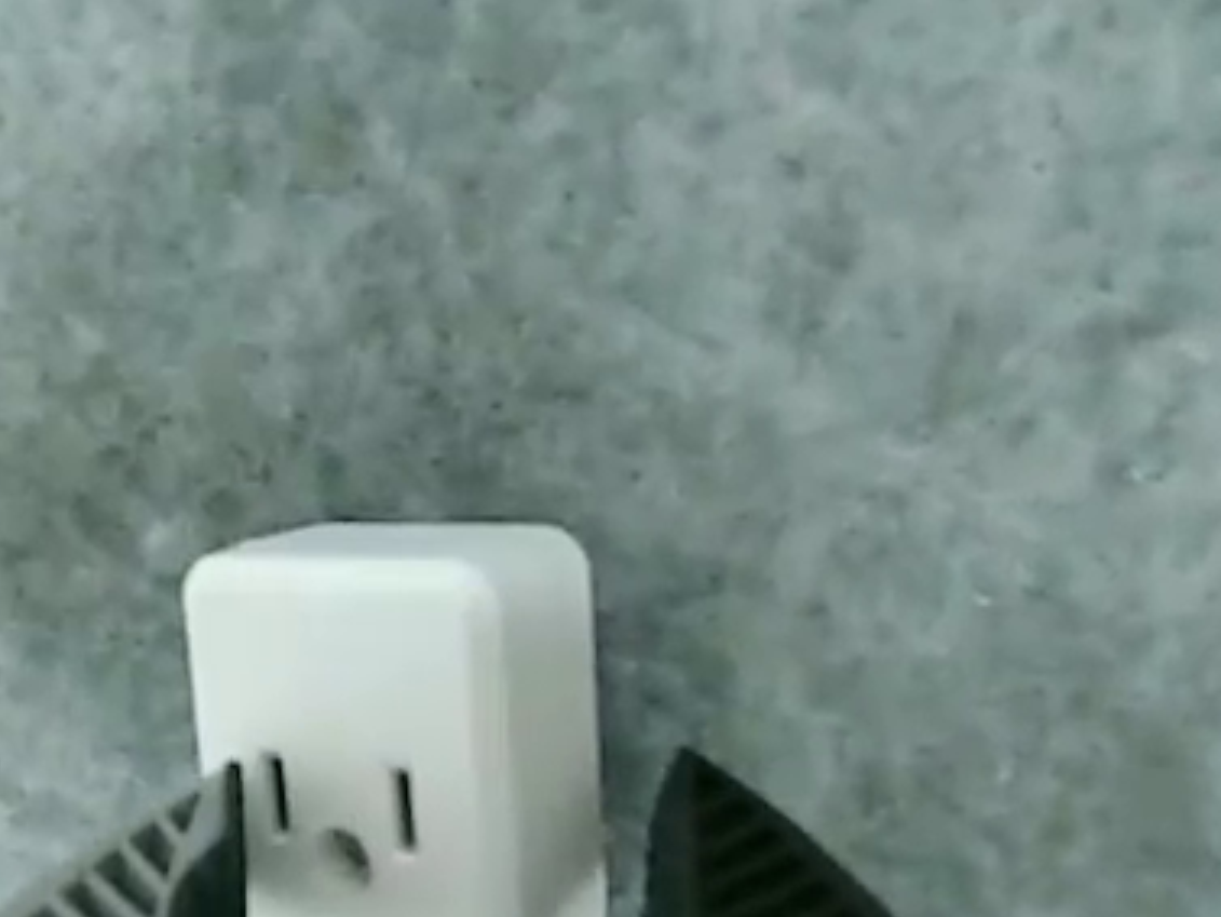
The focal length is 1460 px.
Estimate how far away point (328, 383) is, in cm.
13.5
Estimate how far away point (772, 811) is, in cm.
11.6
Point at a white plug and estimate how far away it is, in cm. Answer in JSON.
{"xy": [390, 672], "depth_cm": 11.2}
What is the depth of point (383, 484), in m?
0.14
